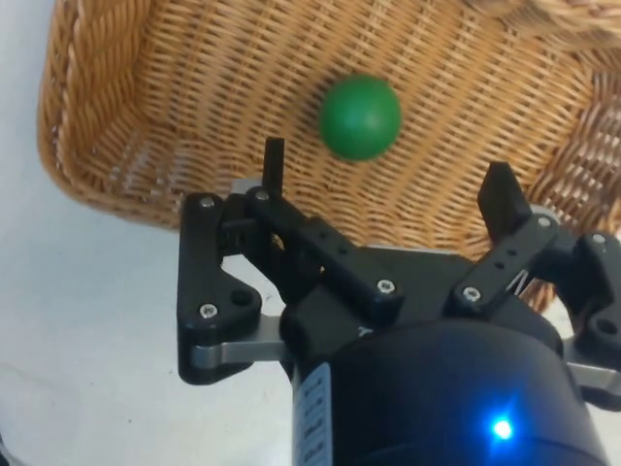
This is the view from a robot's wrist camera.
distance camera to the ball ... 0.295 m
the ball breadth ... 0.043 m
